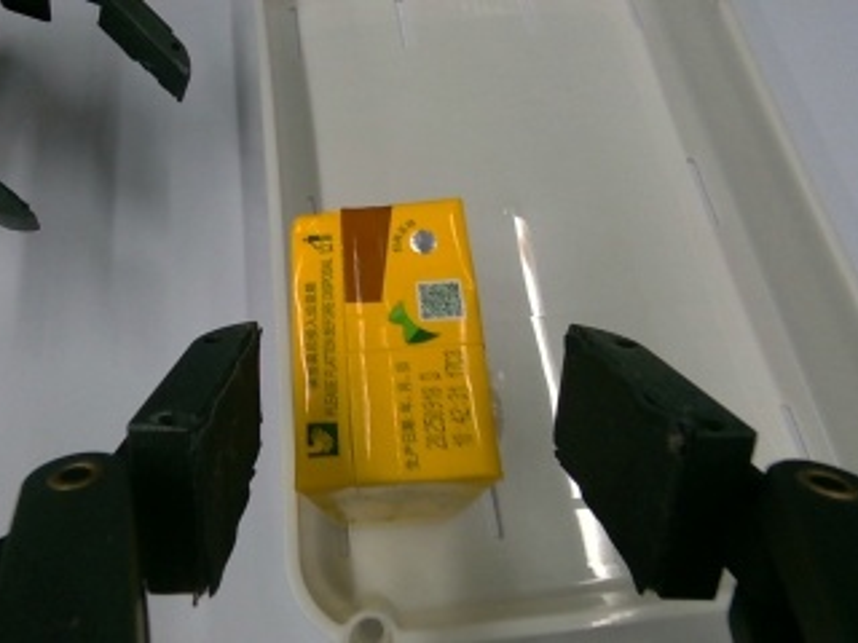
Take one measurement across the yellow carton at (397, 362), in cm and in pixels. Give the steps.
Real span ≈ 3.8 cm
Edge pixels: (296, 372), (483, 354)
Apparent span = √((483 - 296)² + (372 - 354)²) = 188 px
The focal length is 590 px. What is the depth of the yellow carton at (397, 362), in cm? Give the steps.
Depth = focal length × real span / apparent span = 590 × 3.8 / 188 = 11.9 cm
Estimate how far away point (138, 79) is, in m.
0.295
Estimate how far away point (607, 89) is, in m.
0.280
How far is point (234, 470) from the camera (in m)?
0.083
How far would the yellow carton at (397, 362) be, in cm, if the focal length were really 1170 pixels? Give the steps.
Depth = focal length × real span / apparent span = 1170 × 3.8 / 188 = 23.6 cm
